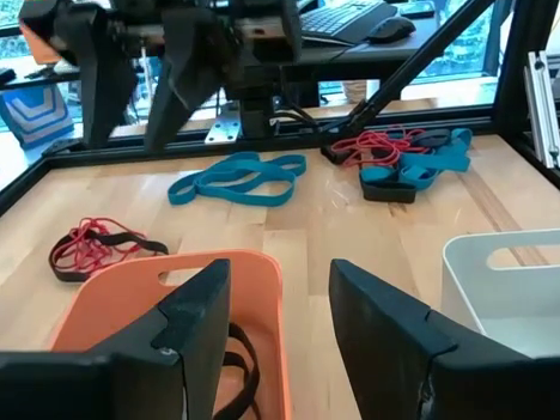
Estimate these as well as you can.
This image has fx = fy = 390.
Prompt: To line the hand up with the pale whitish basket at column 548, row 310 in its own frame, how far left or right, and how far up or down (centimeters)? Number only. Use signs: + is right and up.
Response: 21.6, -11.5

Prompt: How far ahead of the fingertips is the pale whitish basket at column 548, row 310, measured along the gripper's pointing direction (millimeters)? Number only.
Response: 149

